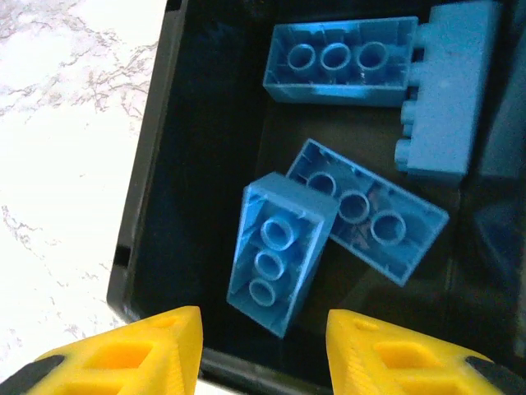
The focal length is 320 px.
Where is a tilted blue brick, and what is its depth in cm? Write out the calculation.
Location: (279, 251)
Opposite edges: (248, 316), (297, 182)
Size in the image = sqrt((297 - 248)^2 + (316 - 182)^2) = 143 px
True size: about 6.2 cm
Distance = focal length * true size / size in the image = 320 * 6.2 / 143 = 13.9 cm
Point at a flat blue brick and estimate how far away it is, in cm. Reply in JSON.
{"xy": [370, 212], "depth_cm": 13.2}
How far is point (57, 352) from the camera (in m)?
0.065
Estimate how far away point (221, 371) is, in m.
0.127
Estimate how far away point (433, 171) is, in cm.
11.7
